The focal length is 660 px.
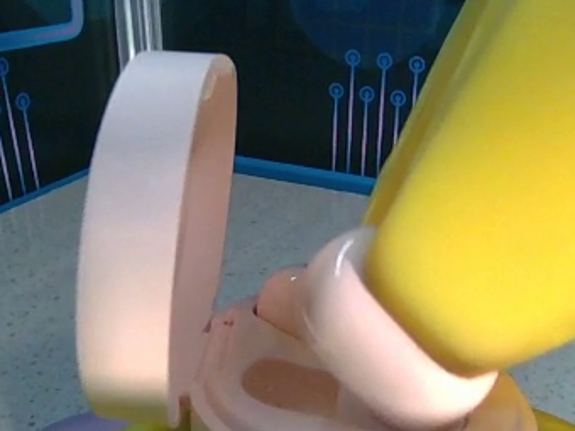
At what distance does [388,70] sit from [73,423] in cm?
50.4

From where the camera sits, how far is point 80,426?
0.338 meters

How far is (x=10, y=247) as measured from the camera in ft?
1.918

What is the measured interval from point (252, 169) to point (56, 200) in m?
0.228

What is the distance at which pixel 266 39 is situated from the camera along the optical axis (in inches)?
30.03

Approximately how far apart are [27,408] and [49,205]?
0.317m

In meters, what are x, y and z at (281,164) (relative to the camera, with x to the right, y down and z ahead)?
(-0.005, -0.062, 0.808)

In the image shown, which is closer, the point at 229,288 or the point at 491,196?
the point at 491,196

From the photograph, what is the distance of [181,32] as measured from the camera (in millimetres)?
808

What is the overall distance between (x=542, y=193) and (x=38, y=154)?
2.453 feet

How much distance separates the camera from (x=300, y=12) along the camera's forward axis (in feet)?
2.404

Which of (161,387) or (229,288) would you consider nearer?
(161,387)

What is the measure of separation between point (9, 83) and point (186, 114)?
68.9cm

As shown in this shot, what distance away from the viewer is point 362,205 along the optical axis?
0.667m

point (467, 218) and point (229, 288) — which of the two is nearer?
point (467, 218)

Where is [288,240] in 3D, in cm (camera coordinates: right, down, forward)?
(0.2, 2.2, 59.3)

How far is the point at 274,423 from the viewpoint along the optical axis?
0.063m

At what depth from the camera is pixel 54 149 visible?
0.756 metres

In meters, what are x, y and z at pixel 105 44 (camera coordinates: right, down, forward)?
(-0.212, -0.202, 0.796)

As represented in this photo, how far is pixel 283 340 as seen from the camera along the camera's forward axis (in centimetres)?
8.2

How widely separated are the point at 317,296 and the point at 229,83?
0.043 meters
